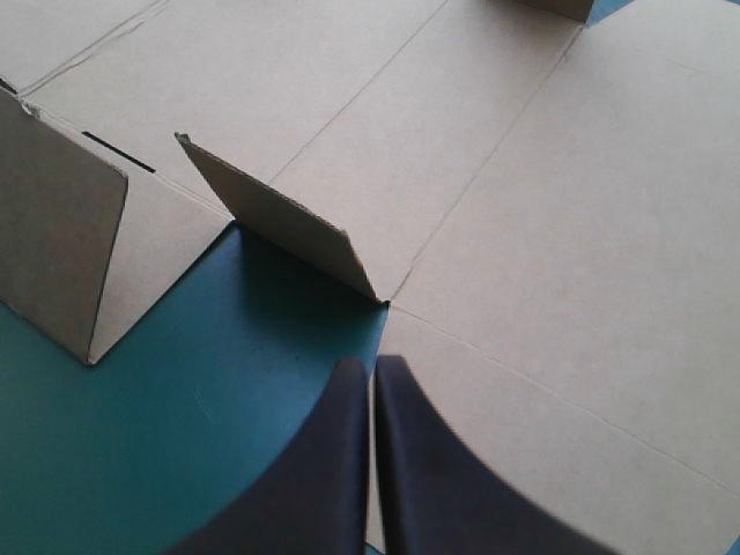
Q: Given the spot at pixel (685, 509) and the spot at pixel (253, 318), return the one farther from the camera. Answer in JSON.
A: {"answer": "spot at pixel (253, 318)"}
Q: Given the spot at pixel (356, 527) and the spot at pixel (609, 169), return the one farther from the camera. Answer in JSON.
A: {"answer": "spot at pixel (609, 169)"}
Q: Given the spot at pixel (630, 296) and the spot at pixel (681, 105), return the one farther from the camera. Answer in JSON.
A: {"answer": "spot at pixel (681, 105)"}
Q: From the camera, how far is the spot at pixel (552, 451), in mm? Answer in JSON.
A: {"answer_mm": 264}
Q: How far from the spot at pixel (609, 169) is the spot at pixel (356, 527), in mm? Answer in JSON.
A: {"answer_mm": 332}
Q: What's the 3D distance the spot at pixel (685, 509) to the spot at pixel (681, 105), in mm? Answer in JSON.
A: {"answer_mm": 253}
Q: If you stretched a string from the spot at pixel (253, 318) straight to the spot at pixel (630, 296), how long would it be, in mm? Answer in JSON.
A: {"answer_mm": 200}
